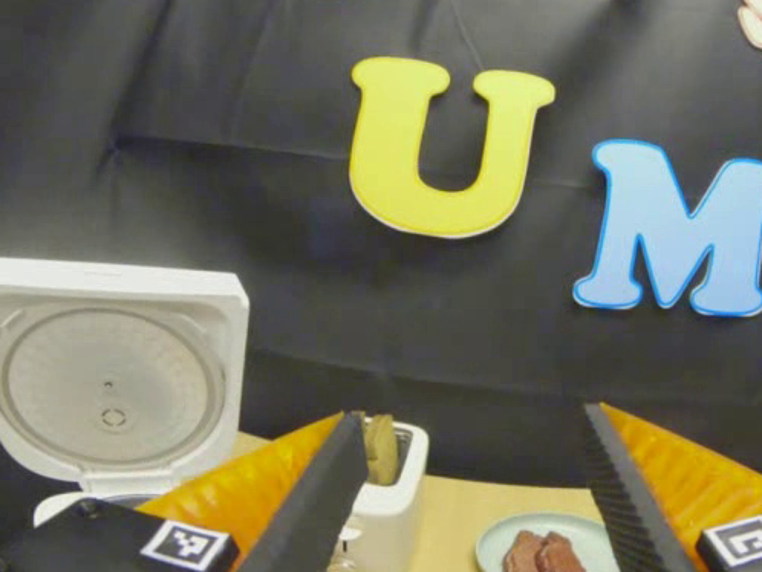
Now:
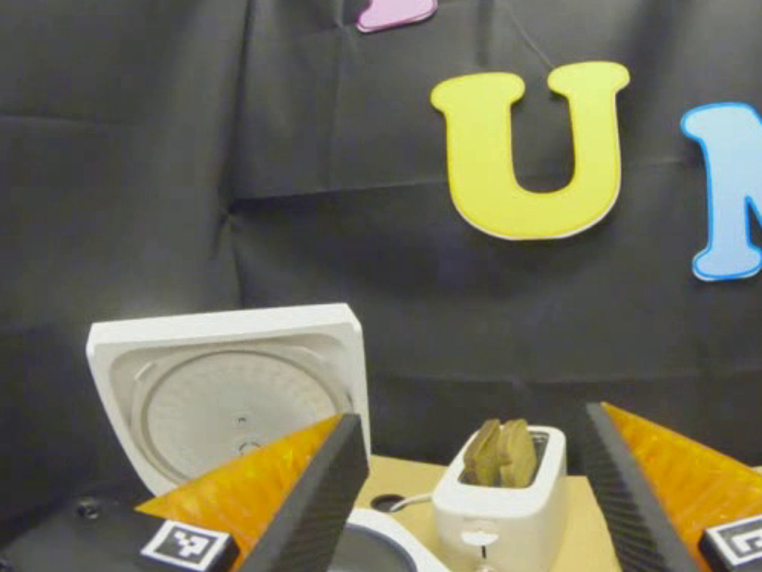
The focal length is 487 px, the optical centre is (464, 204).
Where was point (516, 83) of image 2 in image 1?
[442, 76]
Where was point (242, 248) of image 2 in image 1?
[122, 188]
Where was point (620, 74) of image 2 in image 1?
[547, 90]
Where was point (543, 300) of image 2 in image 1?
[417, 296]
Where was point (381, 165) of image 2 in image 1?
[284, 129]
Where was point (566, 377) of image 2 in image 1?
[430, 376]
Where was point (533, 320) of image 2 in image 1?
[402, 314]
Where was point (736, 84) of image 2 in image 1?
[655, 126]
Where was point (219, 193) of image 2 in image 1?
[111, 125]
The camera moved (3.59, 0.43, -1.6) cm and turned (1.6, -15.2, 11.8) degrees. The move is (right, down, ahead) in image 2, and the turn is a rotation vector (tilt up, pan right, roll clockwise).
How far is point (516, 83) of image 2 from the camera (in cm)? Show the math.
Same point in image 1: (442, 76)
Lens distortion: too large to triangulate
Estimated depth ~ 82.8 cm
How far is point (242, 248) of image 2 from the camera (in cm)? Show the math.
Same point in image 1: (122, 188)
Lens distortion: too large to triangulate
Estimated depth ~ 98.6 cm
